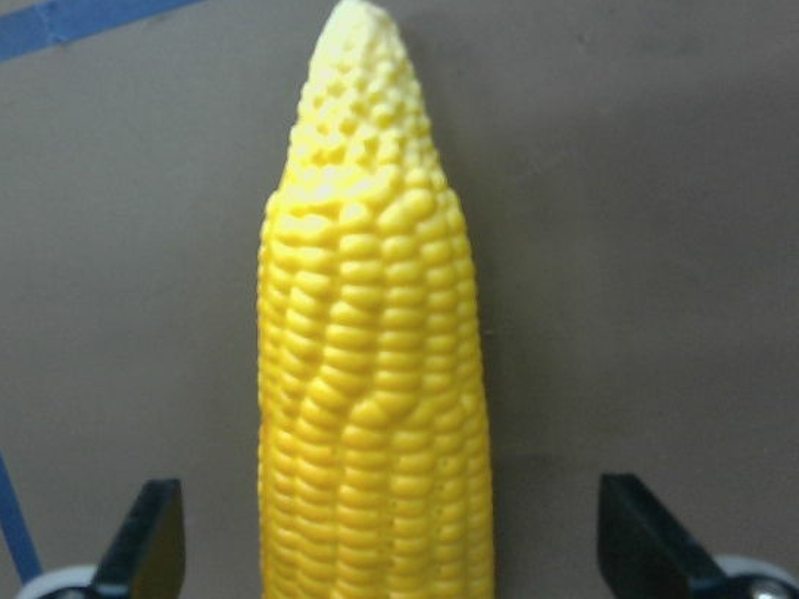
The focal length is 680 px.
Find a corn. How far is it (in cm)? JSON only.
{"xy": [373, 380], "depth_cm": 11.6}
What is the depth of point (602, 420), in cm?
14.9
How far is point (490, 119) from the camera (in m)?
0.14
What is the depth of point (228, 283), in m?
0.17
